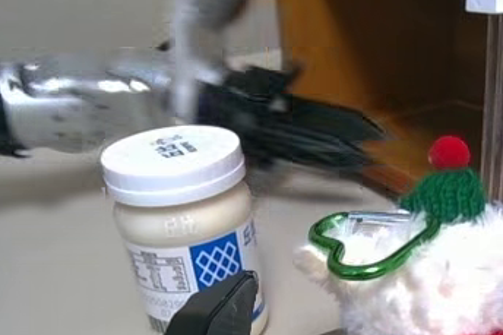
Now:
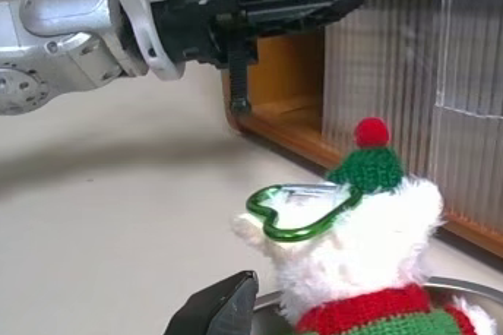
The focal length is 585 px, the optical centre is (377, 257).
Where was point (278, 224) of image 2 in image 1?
[344, 259]
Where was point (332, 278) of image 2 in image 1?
[405, 322]
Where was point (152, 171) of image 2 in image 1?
hidden
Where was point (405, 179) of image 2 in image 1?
[489, 206]
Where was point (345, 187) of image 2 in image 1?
[421, 216]
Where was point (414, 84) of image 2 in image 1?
[493, 100]
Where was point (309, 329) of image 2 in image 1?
out of view
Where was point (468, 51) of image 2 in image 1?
out of view
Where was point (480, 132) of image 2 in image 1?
out of view
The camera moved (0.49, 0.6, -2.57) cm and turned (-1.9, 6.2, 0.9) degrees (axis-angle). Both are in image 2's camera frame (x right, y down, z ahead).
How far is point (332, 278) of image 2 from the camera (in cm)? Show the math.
Same point in image 1: (405, 322)
Lens distortion: small
With the camera's turn undone = (405, 322) rotated by (1.9, -6.2, -0.9) degrees = (343, 302)
Parallax in y = 302 - 278 = 24 px
Pixels from centre = 302 - 257 = 45 px
Depth = (focal length * move down - pixels from centre * move ahead) / parallax = (585 * 0.6 - 45 * (-2.57)) / 24 = (351 - (-115.65)) / 24 = 466.65 / 24 = 19.4 cm
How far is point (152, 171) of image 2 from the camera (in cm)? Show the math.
Same point in image 1: hidden, so can't triangulate
Depth: about 43.9 cm
